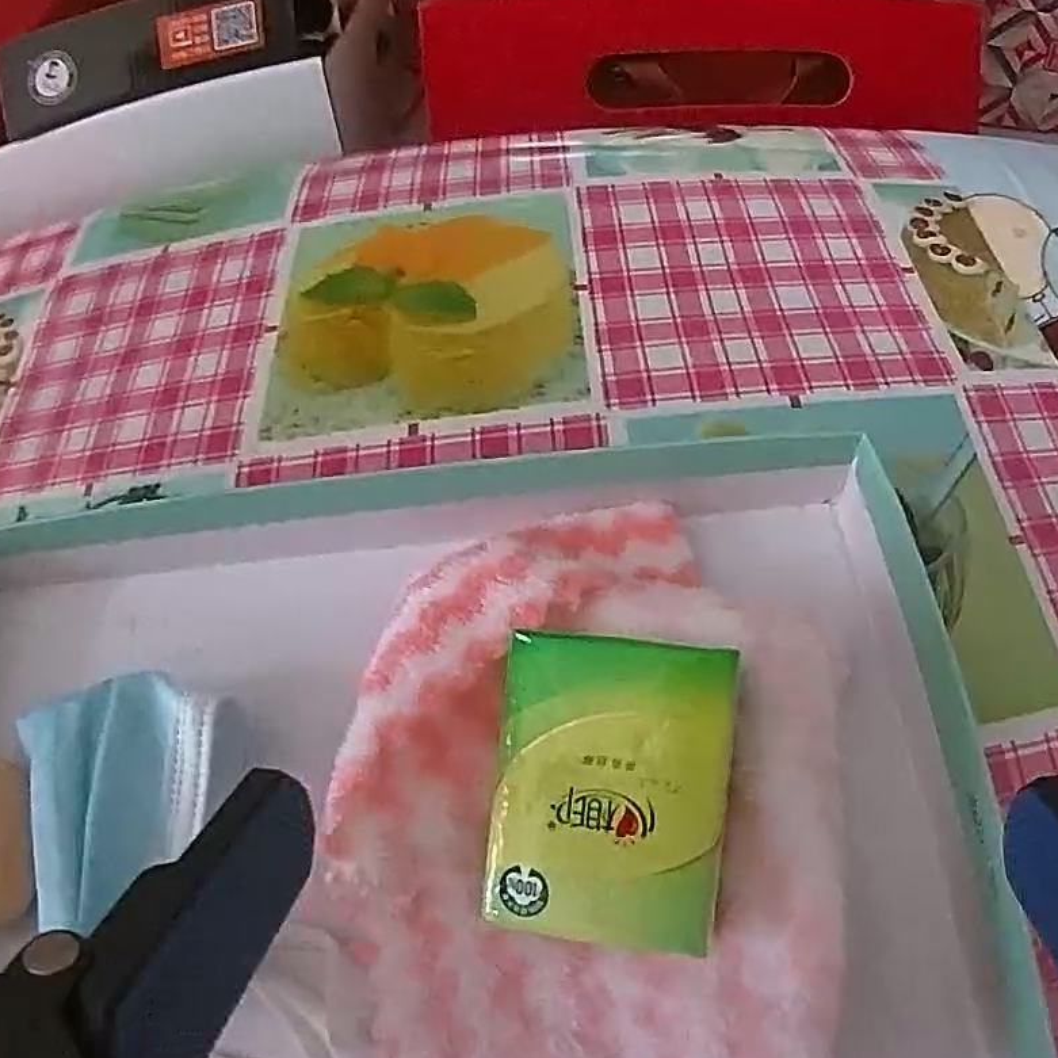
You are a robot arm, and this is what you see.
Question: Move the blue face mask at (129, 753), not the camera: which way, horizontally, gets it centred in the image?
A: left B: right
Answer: B

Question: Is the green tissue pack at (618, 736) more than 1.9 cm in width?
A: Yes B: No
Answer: A

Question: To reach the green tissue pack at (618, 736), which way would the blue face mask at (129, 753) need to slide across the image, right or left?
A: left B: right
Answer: B

